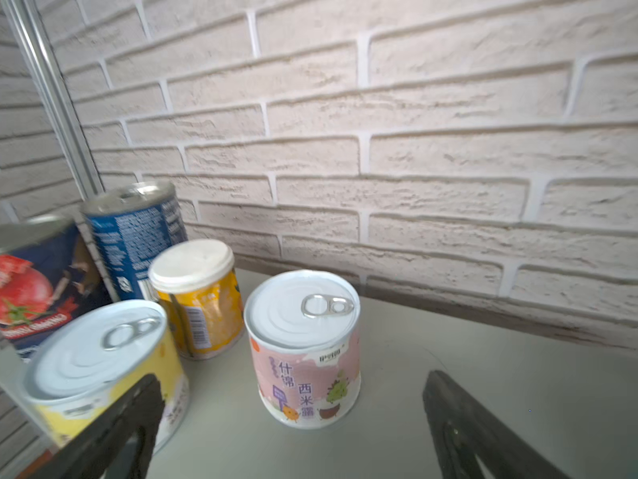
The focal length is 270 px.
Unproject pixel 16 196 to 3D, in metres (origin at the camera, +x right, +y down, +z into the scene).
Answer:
(-0.587, -0.078, 0.460)

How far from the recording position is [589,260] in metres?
0.30

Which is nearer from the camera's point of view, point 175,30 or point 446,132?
point 446,132

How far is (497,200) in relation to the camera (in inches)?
12.15

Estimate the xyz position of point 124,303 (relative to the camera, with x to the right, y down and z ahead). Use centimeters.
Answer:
(-14.2, 4.4, 18.3)

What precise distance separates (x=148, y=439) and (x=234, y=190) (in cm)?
39.0

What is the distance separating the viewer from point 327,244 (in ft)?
1.35

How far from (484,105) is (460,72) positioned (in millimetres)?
39

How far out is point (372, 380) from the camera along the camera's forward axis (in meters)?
0.20

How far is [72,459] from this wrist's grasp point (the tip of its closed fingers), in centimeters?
5.9

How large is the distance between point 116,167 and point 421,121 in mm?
592

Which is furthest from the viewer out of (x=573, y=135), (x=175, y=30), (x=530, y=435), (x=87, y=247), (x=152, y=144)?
(x=152, y=144)

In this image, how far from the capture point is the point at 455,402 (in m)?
0.08

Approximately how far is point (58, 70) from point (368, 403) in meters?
0.75

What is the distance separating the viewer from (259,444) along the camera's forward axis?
16.2cm

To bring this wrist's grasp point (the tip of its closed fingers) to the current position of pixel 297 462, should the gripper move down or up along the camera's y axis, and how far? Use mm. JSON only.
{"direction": "down", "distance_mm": 70}

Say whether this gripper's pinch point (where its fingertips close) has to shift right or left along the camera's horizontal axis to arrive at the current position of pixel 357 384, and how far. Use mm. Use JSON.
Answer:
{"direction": "right", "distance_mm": 36}

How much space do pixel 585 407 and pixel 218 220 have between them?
0.47m

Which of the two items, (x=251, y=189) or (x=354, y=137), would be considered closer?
(x=354, y=137)

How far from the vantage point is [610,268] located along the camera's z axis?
11.83 inches

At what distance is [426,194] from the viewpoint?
0.33 m

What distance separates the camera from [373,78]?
297mm

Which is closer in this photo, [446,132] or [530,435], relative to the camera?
[530,435]

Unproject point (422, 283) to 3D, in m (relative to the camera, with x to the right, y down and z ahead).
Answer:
(0.138, 0.055, 0.384)

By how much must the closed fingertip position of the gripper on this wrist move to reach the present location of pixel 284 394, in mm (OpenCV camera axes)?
(-10, 38, 66)

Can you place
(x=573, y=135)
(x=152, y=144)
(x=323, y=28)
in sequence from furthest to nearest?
(x=152, y=144)
(x=323, y=28)
(x=573, y=135)

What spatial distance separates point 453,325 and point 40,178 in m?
0.75
